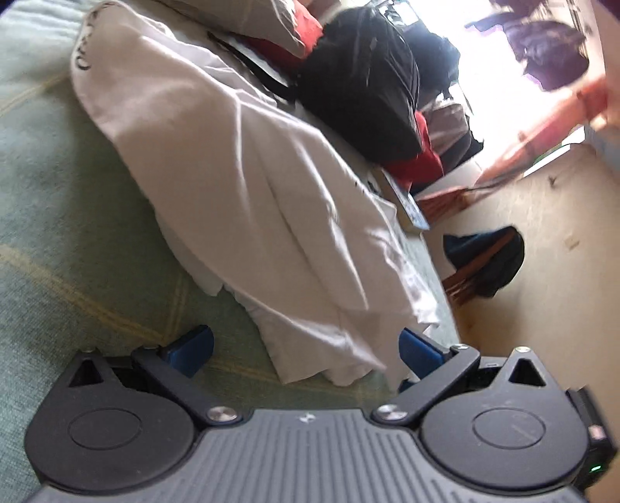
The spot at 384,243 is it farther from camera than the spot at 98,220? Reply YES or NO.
YES
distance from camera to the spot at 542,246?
Roughly 1331 mm
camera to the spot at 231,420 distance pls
Roughly 60 mm
